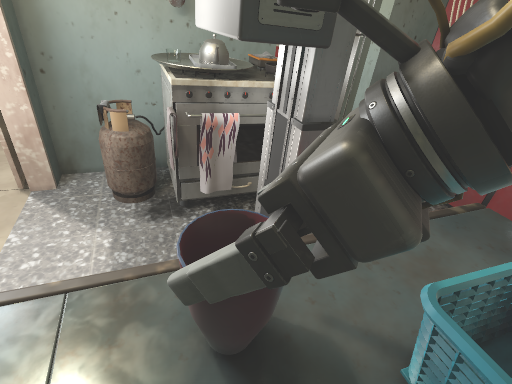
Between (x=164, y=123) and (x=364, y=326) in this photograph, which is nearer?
(x=364, y=326)

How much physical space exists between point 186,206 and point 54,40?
1237 mm

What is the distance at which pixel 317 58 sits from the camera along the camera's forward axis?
0.595 metres

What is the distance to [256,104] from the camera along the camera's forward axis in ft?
5.239

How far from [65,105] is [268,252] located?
2.205m

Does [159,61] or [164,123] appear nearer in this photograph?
[159,61]

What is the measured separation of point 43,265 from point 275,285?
5.338ft

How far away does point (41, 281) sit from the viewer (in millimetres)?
1267

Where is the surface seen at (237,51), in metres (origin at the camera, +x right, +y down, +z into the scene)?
(-0.134, -1.019, 2.043)

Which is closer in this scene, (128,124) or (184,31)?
(128,124)

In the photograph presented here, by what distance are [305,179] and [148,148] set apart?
1.770m

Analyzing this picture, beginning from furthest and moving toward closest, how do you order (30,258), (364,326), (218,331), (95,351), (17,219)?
(17,219) > (30,258) > (364,326) > (95,351) > (218,331)

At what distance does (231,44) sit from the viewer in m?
2.004

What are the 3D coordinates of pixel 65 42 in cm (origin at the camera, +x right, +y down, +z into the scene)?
(-113.0, -88.7, 166.9)

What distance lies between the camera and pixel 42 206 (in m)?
1.716

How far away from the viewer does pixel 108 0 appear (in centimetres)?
164.1

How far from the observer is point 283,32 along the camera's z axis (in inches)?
18.04

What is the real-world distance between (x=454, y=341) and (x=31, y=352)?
33.2 cm

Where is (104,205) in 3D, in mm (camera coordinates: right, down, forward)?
(-962, 86, 1787)

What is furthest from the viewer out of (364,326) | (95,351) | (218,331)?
(364,326)

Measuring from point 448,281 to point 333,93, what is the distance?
52.2cm

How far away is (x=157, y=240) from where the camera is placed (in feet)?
5.141

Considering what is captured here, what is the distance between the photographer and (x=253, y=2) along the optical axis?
1.379 feet
